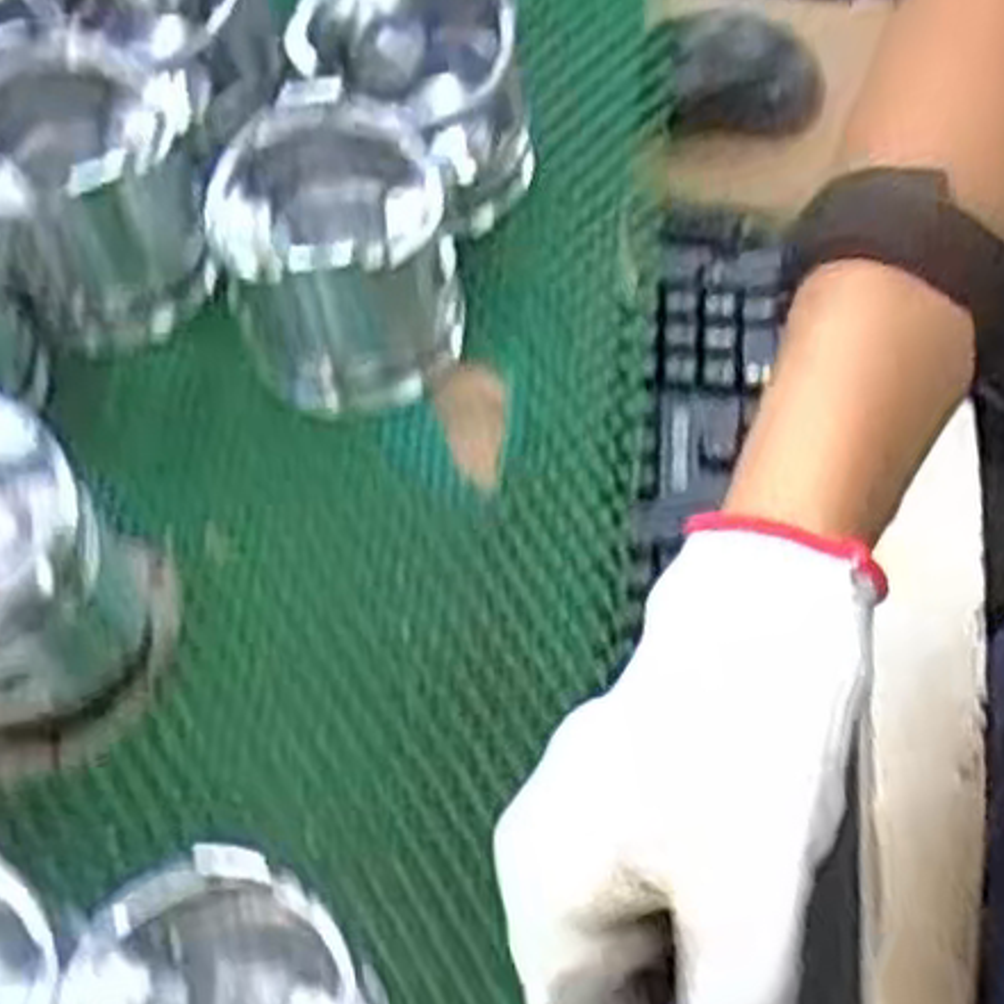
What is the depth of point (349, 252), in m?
0.61
